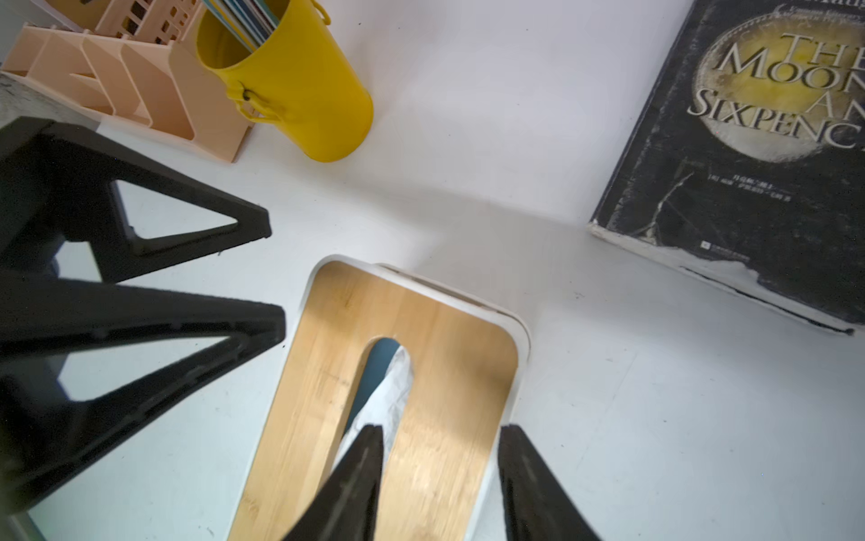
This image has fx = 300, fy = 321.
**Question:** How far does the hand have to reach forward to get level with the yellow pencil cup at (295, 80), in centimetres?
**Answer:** 20.6

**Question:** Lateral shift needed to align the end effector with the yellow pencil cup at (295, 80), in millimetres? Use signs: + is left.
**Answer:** 110

